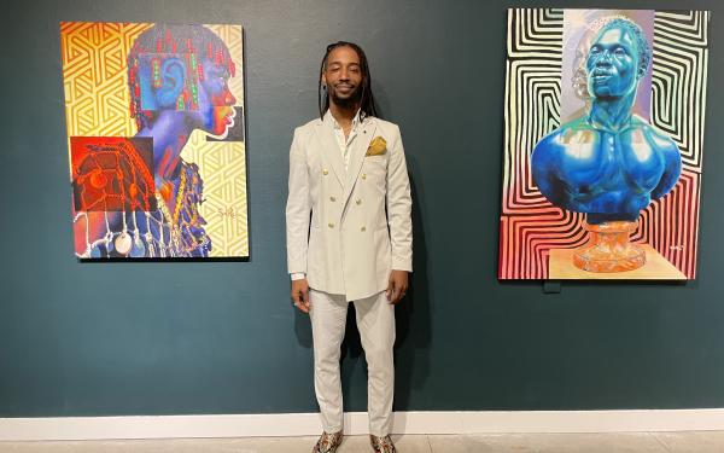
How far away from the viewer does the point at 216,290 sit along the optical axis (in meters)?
2.18

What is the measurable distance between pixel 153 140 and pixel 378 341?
1.20m

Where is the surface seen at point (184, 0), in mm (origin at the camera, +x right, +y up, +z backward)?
(-706, 895, -2031)

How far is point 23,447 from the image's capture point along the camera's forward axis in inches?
85.3

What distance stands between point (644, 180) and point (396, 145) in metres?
1.06

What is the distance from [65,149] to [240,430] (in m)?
1.39

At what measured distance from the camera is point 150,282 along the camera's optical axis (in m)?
2.17

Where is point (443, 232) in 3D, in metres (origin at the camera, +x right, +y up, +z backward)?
(0.35, -0.03, -2.18)

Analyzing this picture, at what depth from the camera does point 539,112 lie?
2.08 metres

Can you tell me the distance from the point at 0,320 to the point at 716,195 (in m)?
3.10

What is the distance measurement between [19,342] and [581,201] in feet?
8.02

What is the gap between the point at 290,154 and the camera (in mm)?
1979

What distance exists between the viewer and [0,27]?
2.02 meters

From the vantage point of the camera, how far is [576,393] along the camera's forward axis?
2273mm

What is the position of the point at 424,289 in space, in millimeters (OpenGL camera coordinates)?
(269, -271, -2215)

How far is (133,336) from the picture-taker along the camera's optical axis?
2.20 metres

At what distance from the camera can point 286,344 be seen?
223 centimetres

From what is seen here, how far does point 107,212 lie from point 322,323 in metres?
0.99
